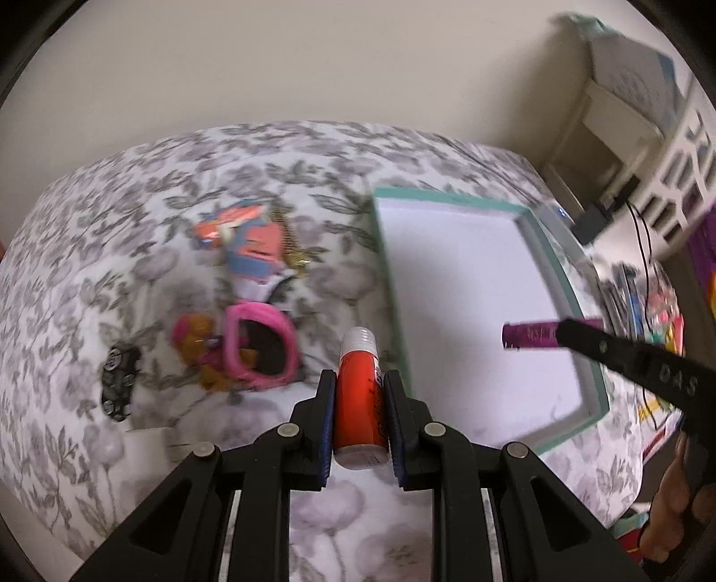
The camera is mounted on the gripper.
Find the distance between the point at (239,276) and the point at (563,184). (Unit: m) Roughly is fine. About 0.67 m.
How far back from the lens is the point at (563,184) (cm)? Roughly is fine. Close to 45 cm.
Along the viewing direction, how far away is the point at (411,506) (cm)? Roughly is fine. Estimated at 17 cm.
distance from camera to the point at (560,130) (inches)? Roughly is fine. 16 in.
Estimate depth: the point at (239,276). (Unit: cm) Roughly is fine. Somewhere near 20 cm.
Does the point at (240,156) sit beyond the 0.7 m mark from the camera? No
